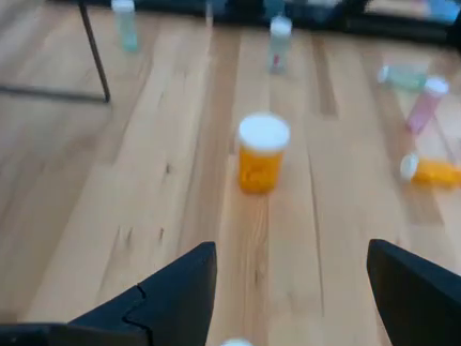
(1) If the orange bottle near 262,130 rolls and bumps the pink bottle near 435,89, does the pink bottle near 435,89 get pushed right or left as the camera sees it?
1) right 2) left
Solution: 1
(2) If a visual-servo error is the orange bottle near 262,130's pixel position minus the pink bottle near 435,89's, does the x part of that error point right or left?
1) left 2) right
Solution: 1
